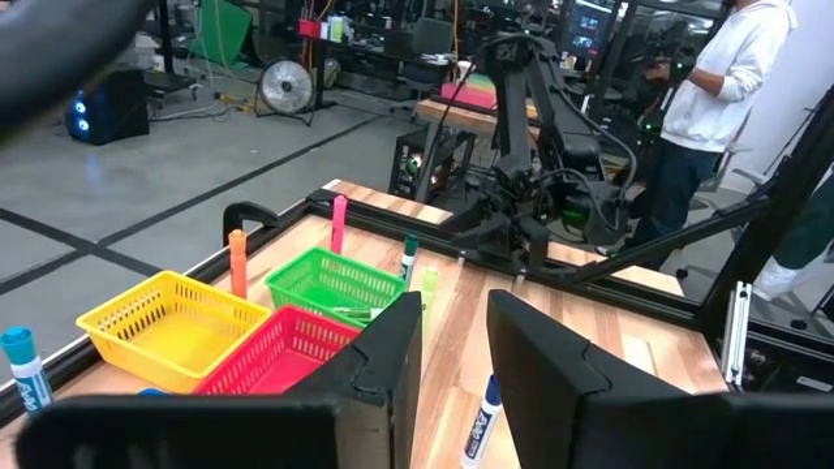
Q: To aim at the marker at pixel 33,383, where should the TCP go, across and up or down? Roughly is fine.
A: 32 cm to the left, 17 cm down.
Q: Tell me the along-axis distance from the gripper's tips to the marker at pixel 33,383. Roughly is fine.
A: Approximately 17 cm.
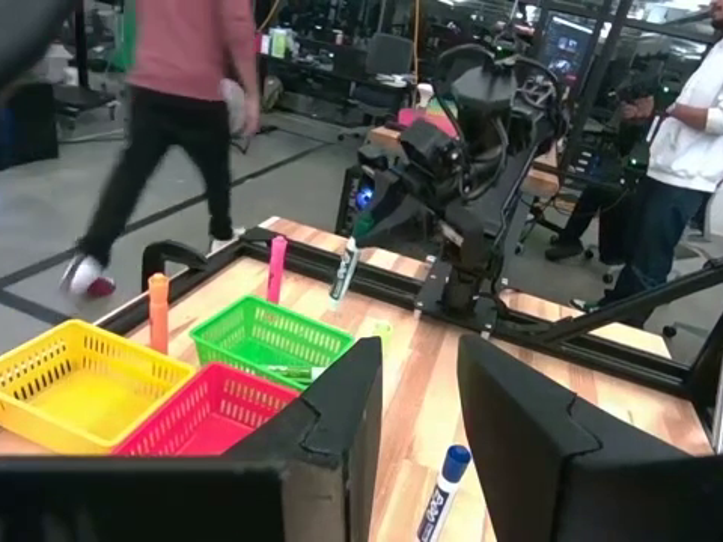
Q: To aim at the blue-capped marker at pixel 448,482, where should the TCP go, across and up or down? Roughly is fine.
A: 4 cm to the right, 21 cm down.
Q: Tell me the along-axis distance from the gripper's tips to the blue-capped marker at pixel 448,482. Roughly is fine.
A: Approximately 19 cm.
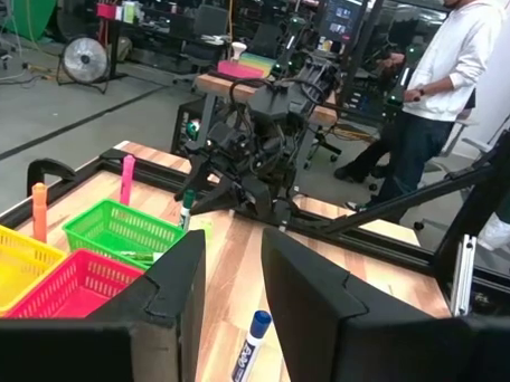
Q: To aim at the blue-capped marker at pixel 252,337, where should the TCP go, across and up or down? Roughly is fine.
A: 4 cm to the right, 21 cm down.
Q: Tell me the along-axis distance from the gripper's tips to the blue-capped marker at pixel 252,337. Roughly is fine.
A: Approximately 19 cm.
